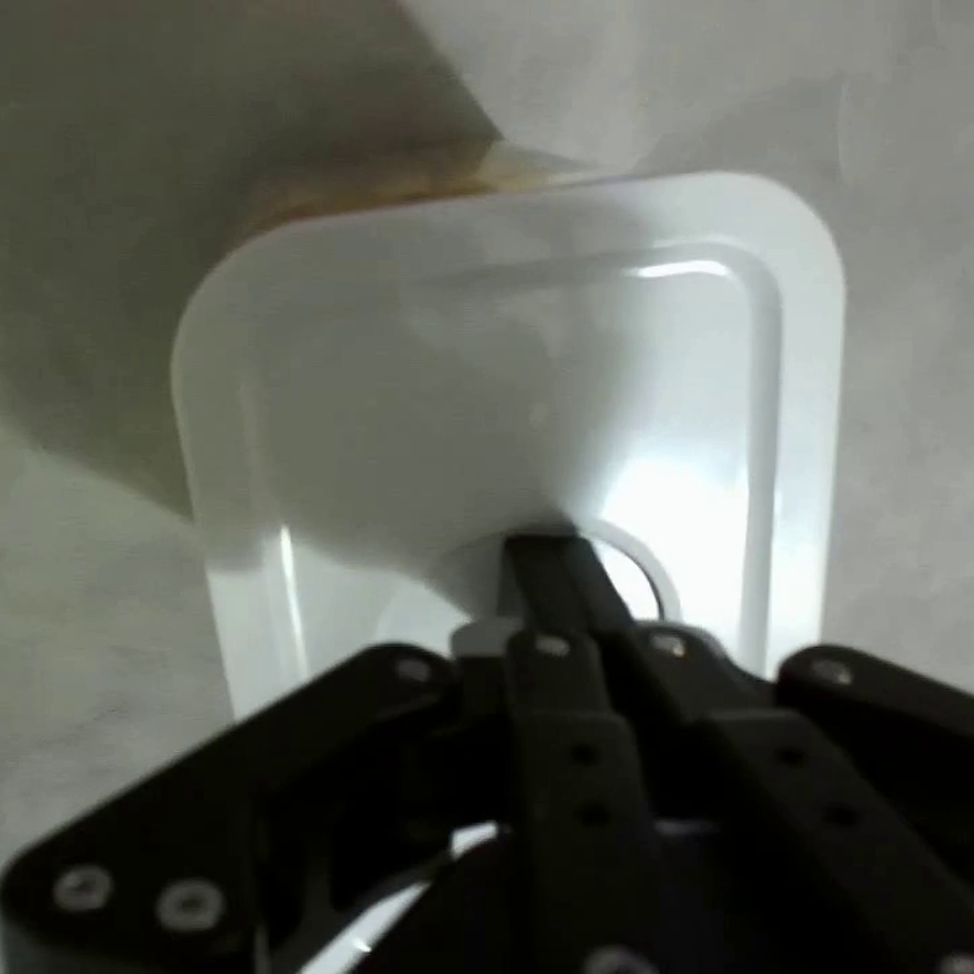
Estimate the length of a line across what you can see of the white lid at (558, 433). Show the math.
Physical size: about 10.7 cm
Edges: (184, 457), (838, 416)
Size in pixels = sqrt((838 - 184)^2 + (457 - 416)^2) = 655 px
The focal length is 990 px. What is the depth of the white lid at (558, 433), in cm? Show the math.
Depth = focal length * physical size / size in pixels = 990 * 10.7 / 655 = 16.2 cm
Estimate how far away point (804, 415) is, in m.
0.162
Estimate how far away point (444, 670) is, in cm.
12.1
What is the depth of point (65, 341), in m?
0.306
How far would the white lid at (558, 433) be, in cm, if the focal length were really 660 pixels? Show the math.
Depth = focal length * physical size / size in pixels = 660 * 10.7 / 655 = 10.8 cm
